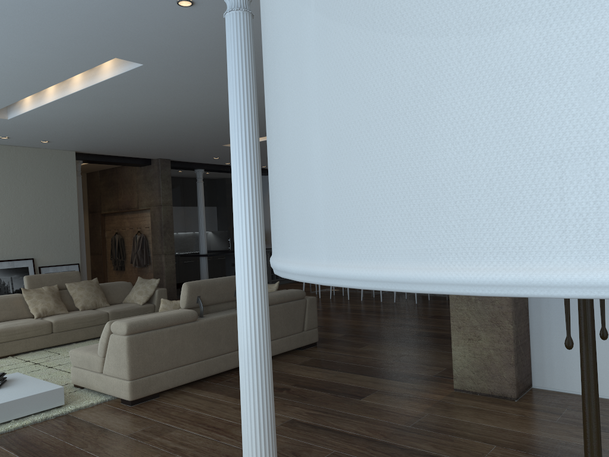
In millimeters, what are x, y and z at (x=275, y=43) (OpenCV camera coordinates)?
(-26, -168, 479)

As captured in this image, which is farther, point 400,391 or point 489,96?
point 400,391

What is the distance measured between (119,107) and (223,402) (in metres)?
3.92

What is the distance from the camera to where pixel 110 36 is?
4168mm

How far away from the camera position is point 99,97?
5.96 meters

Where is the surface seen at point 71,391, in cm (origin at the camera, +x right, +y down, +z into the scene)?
(-213, 149, 484)

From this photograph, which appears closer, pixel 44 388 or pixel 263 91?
pixel 44 388

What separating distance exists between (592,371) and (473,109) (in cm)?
41

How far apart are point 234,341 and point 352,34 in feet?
16.8

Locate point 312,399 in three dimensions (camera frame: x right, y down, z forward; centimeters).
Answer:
(7, 141, 434)

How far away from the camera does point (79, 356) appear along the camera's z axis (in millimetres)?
4842

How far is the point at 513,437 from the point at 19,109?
6.48 m

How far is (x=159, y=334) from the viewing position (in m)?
4.60

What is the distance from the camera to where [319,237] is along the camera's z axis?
41 cm

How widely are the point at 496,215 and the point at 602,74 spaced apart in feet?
0.30

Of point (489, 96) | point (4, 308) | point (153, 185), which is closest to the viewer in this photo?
point (489, 96)

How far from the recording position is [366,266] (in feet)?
1.21

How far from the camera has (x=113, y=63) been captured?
205 inches

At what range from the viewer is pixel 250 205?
285 centimetres

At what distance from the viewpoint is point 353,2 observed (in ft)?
1.21

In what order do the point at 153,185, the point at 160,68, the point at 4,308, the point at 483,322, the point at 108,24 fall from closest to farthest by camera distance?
the point at 108,24
the point at 483,322
the point at 160,68
the point at 4,308
the point at 153,185

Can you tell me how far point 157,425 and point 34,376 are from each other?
2288mm

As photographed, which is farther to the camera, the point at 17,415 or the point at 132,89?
the point at 132,89
